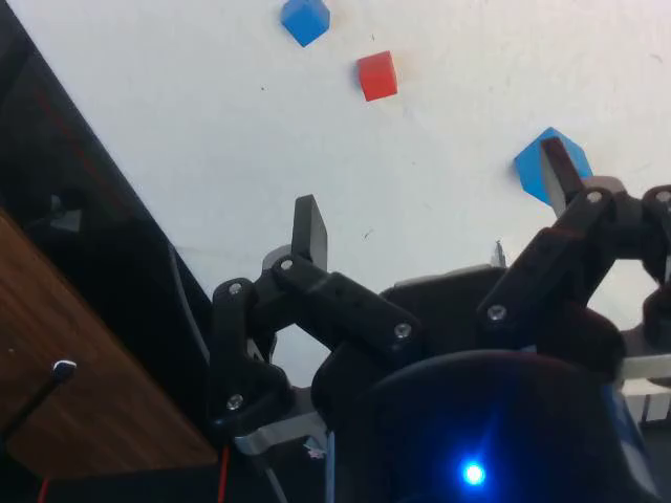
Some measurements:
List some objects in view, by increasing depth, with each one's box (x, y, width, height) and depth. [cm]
1. blue cube: [281, 0, 49, 47], 52.4 cm
2. red cube: [358, 51, 39, 50], 56.1 cm
3. blue cube: [515, 127, 77, 78], 64.5 cm

